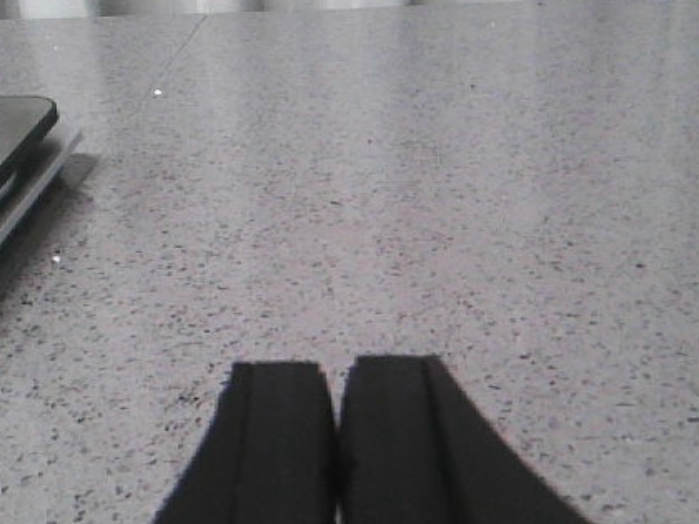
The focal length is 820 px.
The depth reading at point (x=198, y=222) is 0.350m.
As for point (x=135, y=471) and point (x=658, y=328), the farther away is point (x=658, y=328).
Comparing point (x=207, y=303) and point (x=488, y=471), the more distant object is point (x=207, y=303).
